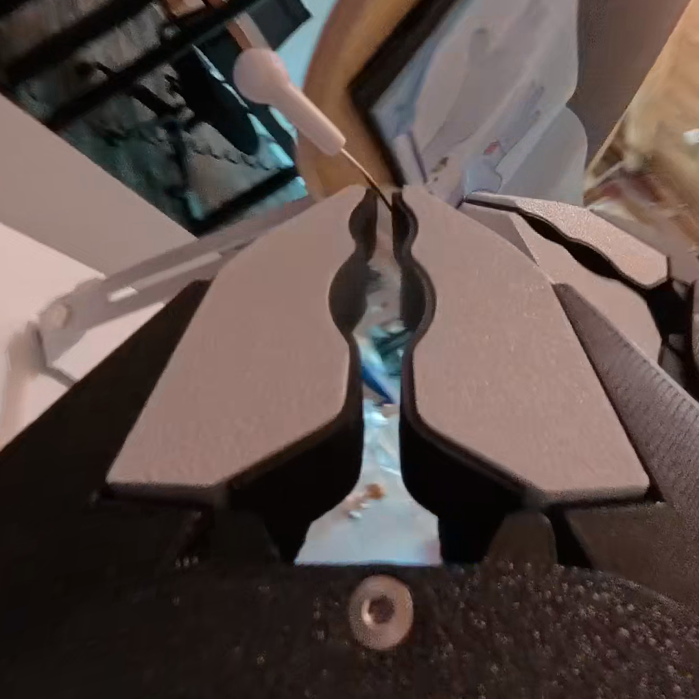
the surface at <98, 346>–the surface at <144, 31> distance:
403.8cm
the surface at <70, 413> compared to the booklet @ <486, 72>, nearer:
The surface at <70, 413>
the surface at <98, 346> z-depth:
28.7cm
less depth (the surface at <622, 420> vs the surface at <544, 31>):
The surface at <622, 420>
estimated 3D distance, the booklet @ <486, 72> to the surface at <622, 420>:
12.8cm
